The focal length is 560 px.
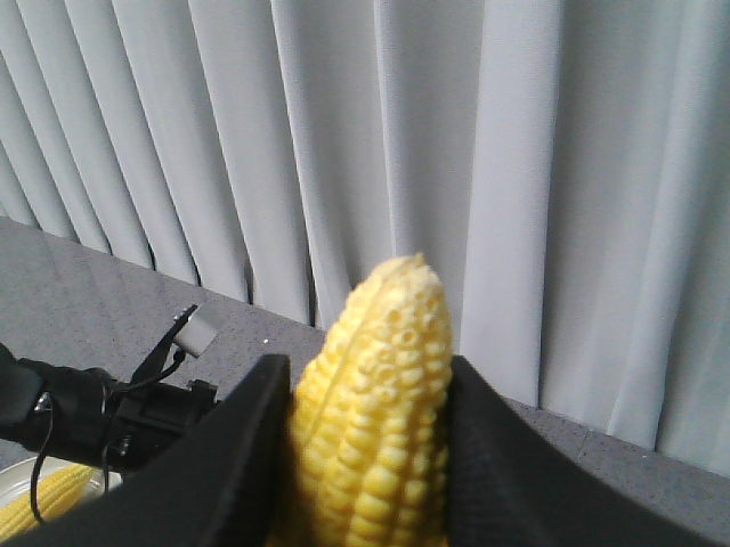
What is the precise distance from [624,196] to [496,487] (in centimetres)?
49.4

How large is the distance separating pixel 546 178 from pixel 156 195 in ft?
2.013

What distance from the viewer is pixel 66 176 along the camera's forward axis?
1.009m

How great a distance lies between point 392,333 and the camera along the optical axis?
8.8 cm

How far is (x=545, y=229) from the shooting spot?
1.780 ft

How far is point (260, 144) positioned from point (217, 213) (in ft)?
0.573

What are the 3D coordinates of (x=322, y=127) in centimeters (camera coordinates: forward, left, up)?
(64.1, 5.1, 14.7)

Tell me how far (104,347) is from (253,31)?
518mm

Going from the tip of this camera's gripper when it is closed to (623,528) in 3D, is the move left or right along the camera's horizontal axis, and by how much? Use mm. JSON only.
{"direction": "right", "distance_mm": 28}

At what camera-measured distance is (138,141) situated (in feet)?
2.726

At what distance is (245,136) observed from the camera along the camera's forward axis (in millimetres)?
702

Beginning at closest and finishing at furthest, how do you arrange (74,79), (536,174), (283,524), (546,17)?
(283,524)
(546,17)
(536,174)
(74,79)

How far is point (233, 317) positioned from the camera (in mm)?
878

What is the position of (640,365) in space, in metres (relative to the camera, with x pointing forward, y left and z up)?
(0.545, -0.261, -0.104)

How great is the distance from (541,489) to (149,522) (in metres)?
0.046

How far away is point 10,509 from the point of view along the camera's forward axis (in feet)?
1.814

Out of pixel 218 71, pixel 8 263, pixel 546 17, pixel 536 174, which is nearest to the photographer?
pixel 546 17

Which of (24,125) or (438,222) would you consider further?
(24,125)

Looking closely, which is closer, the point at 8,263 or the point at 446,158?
the point at 446,158

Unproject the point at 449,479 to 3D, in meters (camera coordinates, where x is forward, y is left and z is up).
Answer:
(0.106, -0.015, -0.042)

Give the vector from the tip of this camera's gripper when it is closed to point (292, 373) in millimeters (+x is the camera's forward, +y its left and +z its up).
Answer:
(630, 99, -125)

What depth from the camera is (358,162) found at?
2.183ft

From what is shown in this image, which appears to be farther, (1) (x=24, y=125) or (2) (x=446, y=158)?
(1) (x=24, y=125)

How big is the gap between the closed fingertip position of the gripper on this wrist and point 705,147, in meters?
0.427

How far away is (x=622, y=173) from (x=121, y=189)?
761 millimetres

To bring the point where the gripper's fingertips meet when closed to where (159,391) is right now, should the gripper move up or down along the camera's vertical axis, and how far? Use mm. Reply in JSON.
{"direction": "down", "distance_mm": 61}

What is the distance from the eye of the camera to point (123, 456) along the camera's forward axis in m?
0.362
